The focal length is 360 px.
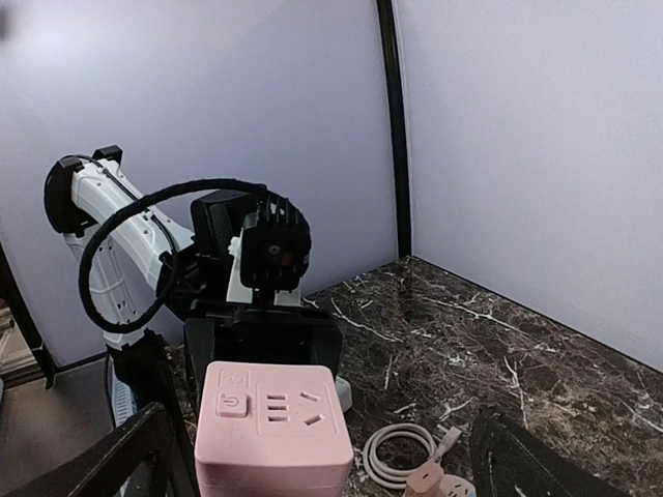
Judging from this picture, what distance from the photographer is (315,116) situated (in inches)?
31.92

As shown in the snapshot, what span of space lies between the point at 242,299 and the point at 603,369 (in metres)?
0.630

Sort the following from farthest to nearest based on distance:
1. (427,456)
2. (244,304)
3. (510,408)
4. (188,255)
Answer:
1. (510,408)
2. (427,456)
3. (188,255)
4. (244,304)

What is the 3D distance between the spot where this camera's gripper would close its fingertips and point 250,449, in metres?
0.039

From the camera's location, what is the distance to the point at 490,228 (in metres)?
0.768

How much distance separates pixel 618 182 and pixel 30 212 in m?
1.115

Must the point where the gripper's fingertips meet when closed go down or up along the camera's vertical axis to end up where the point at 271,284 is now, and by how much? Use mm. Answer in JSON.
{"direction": "up", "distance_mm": 31}

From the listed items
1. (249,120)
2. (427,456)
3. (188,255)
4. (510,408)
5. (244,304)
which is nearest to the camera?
(244,304)

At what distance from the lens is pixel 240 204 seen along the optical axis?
27.0cm

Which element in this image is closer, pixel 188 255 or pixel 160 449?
pixel 160 449

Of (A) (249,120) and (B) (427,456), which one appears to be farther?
(A) (249,120)

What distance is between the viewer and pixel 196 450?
0.358 feet

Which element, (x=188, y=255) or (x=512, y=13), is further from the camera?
(x=512, y=13)

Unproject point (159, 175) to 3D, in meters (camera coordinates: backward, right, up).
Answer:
(-0.672, -0.336, 0.153)

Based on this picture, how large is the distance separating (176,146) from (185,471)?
0.600 metres

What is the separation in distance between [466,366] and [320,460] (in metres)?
0.538

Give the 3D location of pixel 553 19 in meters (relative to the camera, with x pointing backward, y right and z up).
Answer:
(-0.462, 0.427, 0.425)

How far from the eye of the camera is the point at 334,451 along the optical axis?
118mm

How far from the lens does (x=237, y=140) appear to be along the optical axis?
2.414 ft

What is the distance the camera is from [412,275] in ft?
2.960

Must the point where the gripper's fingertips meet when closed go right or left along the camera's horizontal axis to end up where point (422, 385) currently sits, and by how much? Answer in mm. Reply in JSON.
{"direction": "right", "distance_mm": 166}

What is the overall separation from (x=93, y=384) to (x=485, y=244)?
3.074 feet

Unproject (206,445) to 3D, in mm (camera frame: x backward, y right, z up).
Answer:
(-111, -42, -71)

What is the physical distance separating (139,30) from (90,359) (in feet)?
2.385

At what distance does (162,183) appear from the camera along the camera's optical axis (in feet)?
2.231

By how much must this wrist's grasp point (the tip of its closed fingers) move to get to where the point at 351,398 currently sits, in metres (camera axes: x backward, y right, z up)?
(-0.421, 0.046, -0.177)

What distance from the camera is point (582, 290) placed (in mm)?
582
